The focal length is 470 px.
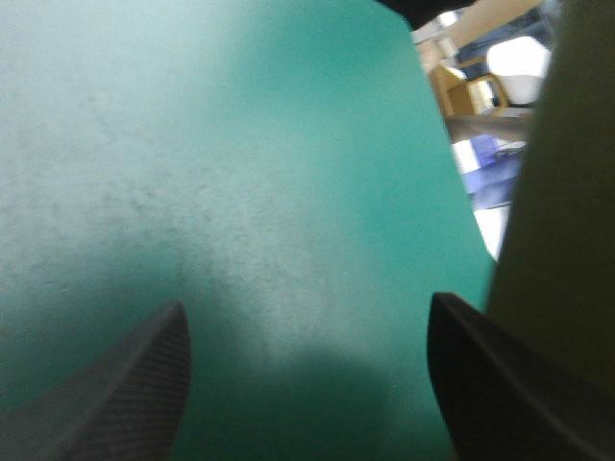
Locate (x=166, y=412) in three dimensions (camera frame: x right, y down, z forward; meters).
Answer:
(-0.029, 0.044, 0.102)

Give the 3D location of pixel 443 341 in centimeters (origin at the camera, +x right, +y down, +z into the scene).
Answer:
(3.1, 3.0, 10.7)

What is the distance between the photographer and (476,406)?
9.2 centimetres

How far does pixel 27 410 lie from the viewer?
0.238 feet

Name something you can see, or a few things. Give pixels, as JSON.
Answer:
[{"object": "brown board", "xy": [566, 191]}]

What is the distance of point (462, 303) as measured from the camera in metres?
0.108

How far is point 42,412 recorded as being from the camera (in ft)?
0.235

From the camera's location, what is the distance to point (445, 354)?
0.347ft

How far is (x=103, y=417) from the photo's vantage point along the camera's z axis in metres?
0.073

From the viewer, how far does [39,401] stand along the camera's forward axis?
75 millimetres

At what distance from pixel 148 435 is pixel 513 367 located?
0.225 ft

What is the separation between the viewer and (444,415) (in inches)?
4.31
